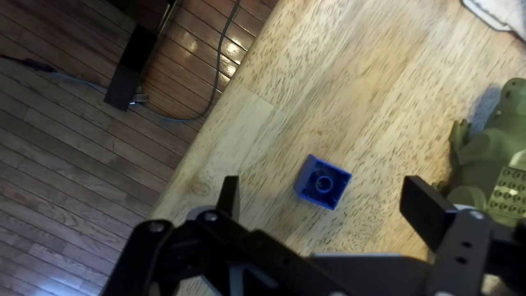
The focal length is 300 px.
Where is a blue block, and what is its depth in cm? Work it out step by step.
Location: (322, 181)
Edges: (299, 172), (342, 193)
Size in pixels = √((342 - 299)² + (193 - 172)²) = 48 px
True size ≈ 3.6 cm
Distance from the camera = focal length · true size / size in pixels = 300 · 3.6 / 48 = 22.5 cm
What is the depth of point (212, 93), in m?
1.14
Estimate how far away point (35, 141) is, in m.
1.12
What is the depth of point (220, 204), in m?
0.13
